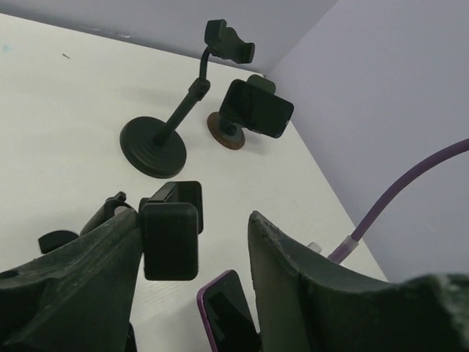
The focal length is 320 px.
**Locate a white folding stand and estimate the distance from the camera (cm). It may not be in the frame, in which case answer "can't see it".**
can't see it

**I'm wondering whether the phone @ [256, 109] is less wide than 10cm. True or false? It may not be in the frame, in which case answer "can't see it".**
True.

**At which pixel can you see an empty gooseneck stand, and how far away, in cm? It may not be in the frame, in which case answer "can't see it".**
[163, 139], 49.1cm

